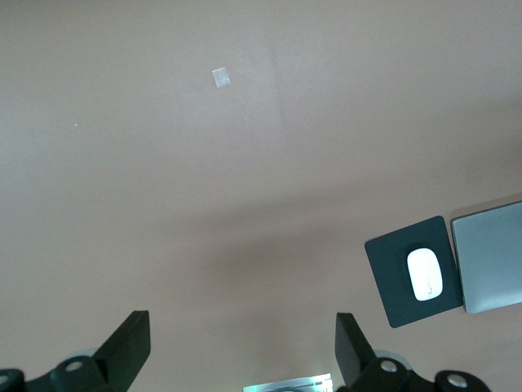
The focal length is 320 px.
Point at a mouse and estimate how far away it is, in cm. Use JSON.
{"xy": [422, 263], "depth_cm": 61.8}
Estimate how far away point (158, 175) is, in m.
0.595
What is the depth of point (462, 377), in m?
0.094
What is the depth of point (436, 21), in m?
0.540
